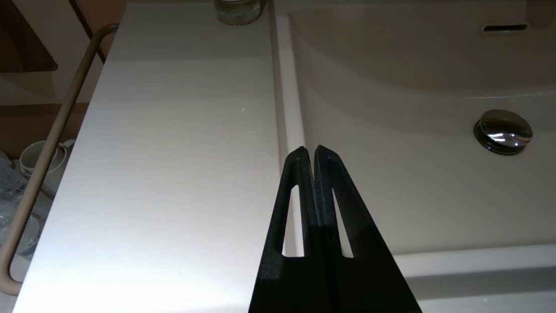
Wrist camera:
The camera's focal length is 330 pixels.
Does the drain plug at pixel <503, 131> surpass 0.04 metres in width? yes
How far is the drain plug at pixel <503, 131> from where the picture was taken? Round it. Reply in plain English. The drain plug at pixel <503, 131> has a depth from the camera of 0.45 metres.
